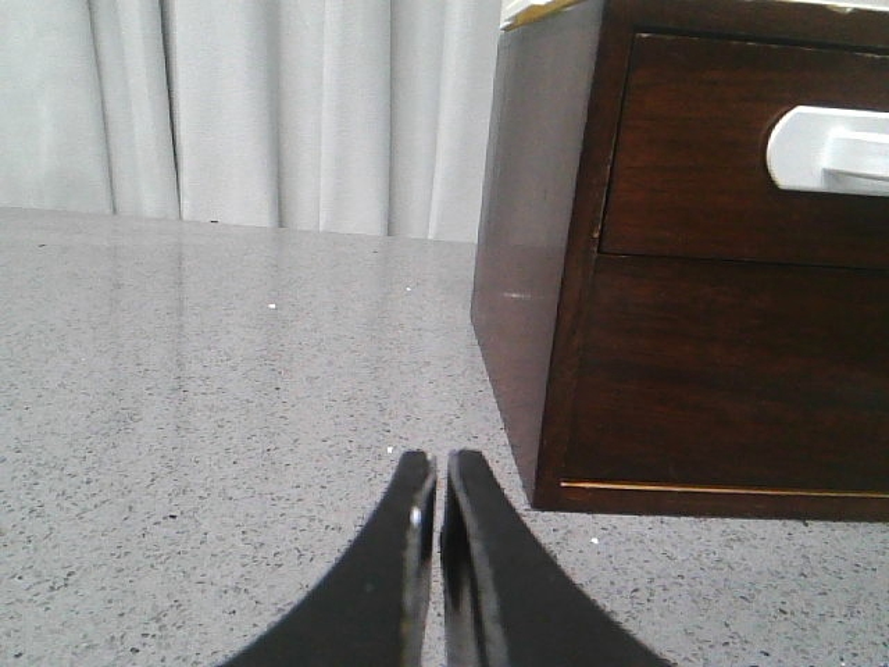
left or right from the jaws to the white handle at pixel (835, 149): right
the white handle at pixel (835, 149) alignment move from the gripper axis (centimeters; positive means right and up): (14.4, 3.7)
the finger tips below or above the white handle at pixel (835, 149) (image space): below
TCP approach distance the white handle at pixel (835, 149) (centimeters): 15.5
